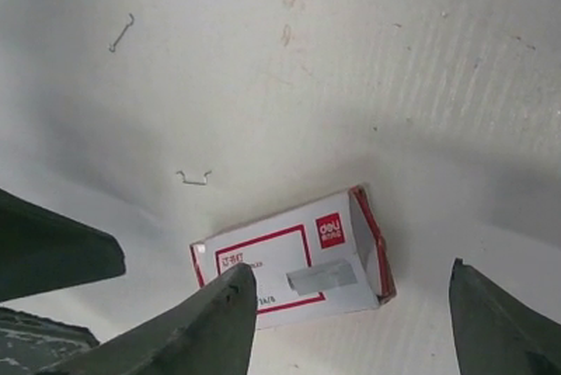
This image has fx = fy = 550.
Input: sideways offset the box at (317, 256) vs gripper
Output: left by 12 millimeters
